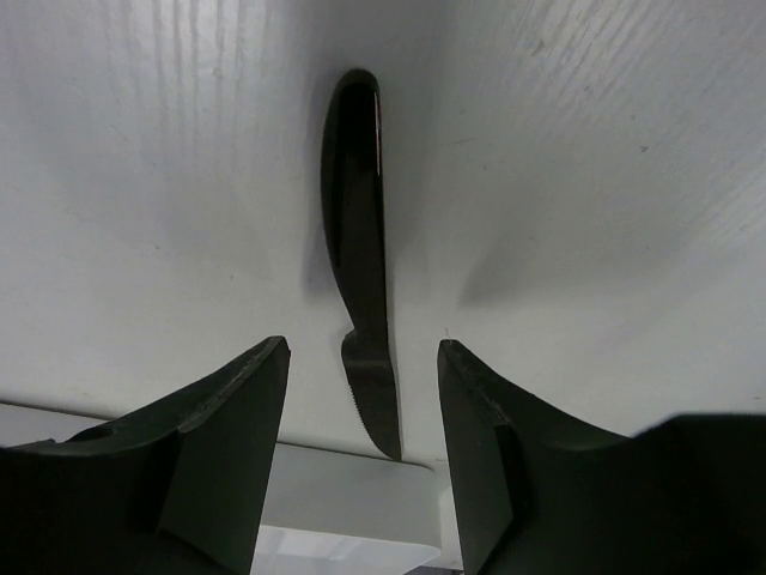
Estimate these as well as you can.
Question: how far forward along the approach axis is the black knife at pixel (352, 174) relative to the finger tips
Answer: 17 mm.

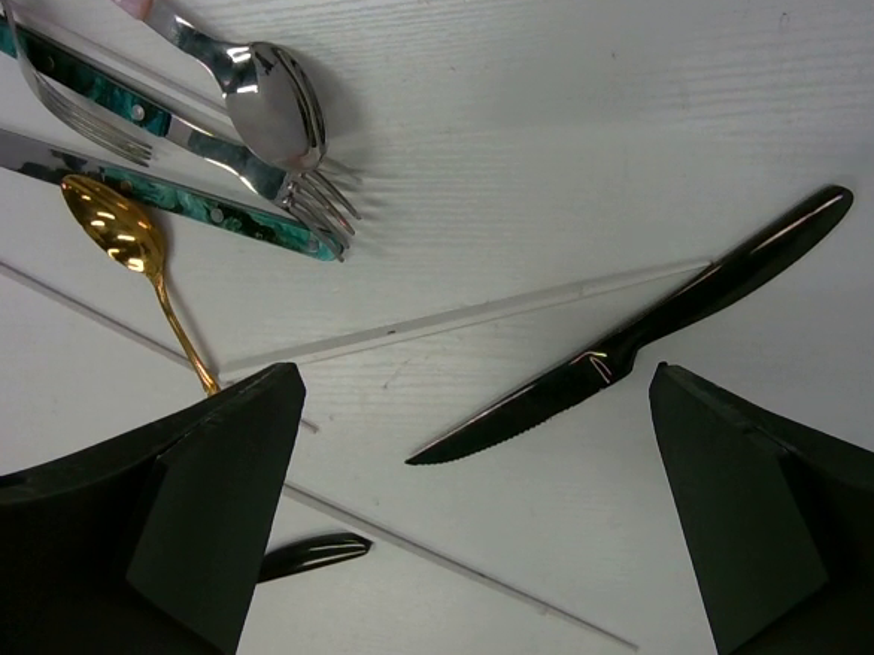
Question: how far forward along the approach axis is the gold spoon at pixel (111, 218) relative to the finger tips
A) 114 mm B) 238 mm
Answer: A) 114 mm

